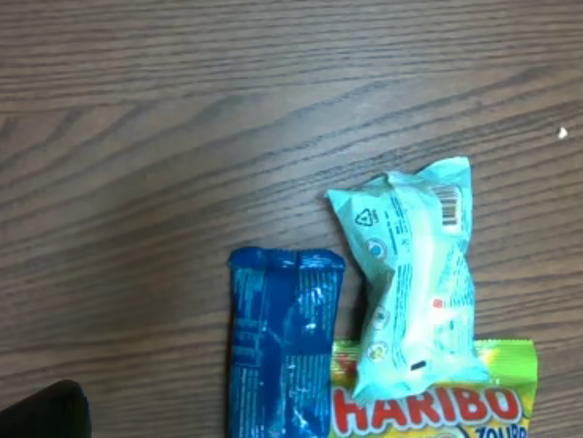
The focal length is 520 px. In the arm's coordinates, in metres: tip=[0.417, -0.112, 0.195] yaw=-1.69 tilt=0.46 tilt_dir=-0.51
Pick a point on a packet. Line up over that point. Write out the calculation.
Packet: at (403, 214)
Where the gripper would land: (286, 283)
Error right in the picture ≈ 0.059 m
Error up in the picture ≈ 0.036 m
Picture right, in the arm's axes = (cos(yaw), sin(yaw)) = (cos(-1.69), sin(-1.69)) = (-0.119, -0.993)
Picture up, in the arm's axes = (-sin(yaw), cos(yaw)) = (0.993, -0.119)
Move = error right · picture right + error up · picture up = 0.059 · (-0.119, -0.993) + 0.036 · (0.993, -0.119) = (0.029, -0.063) m
New position = tip + move = (0.417, -0.112) + (0.029, -0.063) = (0.446, -0.175) m
Distance to move = √(0.029² + (-0.063)²) = 0.069 m
Lined up before the move (within 0.02 m)? 0.069 ≥ 0.02, so no
